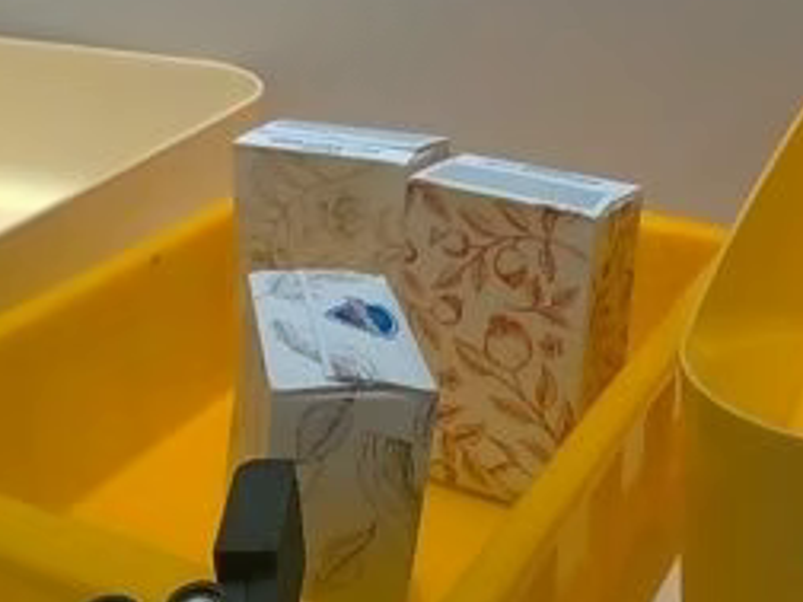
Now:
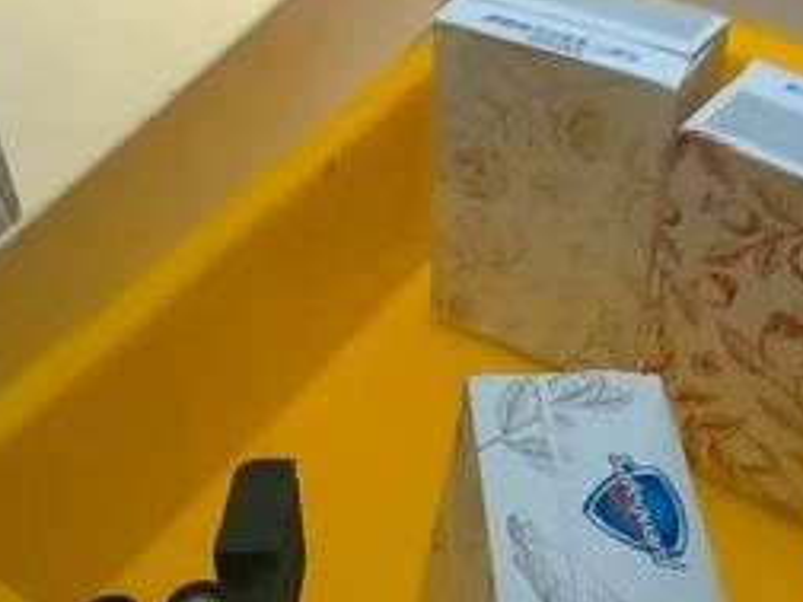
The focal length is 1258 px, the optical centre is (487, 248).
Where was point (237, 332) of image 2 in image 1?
[79, 379]
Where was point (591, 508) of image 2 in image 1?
[331, 318]
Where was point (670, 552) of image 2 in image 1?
[386, 335]
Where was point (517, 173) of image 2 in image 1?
[300, 261]
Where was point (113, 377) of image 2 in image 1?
out of view
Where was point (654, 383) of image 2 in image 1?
[381, 280]
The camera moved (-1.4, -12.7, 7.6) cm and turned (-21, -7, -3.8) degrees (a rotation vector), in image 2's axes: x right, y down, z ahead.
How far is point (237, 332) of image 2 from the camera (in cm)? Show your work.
Match in image 1: (79, 379)
Lens distortion: small
Corrected for the turn = (79, 379) rotated by (21, 7, 3.8) degrees = (242, -110)
Shift in y = -110 − 332 = -442 px
Pixels from centre = -110 − 248 = -358 px
Depth = (focal length × move down − pixels from centre × move ahead) ÷ shift = (1258 × (-12.7) − (-358) × 7.6) ÷ (-442) = (-15976.6 − (-2720.8)) ÷ (-442) = -13255.8 ÷ (-442) = 30.0 cm
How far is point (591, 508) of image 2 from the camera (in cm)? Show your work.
Match in image 1: (331, 318)
Lens distortion: small
Corrected for the turn = (331, 318) rotated by (21, 7, 3.8) degrees = (495, -161)
Shift in y = -161 − 508 = -669 px
Pixels from centre = -161 − 248 = -409 px
Depth = (focal length × move down − pixels from centre × move ahead) ÷ shift = (1258 × (-12.7) − (-409) × 7.6) ÷ (-669) = (-15976.6 − (-3108.4)) ÷ (-669) = -12868.2 ÷ (-669) = 19.2 cm
